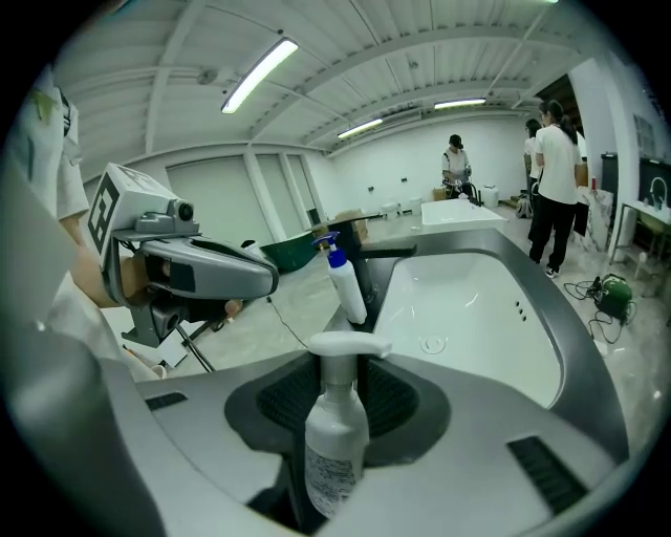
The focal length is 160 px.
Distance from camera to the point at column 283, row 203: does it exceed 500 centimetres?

no

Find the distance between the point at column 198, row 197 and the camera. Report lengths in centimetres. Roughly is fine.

219

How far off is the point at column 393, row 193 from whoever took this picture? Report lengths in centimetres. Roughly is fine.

456

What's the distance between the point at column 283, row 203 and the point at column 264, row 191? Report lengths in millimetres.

666

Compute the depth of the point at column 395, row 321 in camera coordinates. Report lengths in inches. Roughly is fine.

15

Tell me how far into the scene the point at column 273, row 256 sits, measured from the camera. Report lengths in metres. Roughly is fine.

3.04

